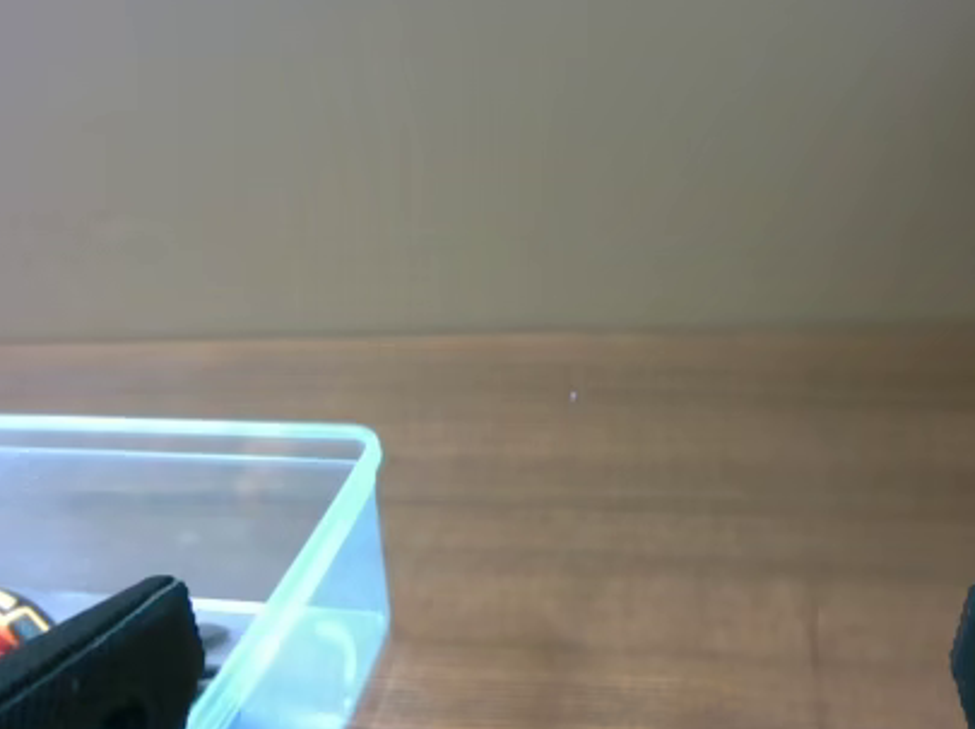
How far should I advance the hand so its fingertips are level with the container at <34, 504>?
22.9 centimetres
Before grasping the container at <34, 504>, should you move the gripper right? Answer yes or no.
No
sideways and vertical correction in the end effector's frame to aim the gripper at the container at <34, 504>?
26.3 centimetres left, 15.7 centimetres down
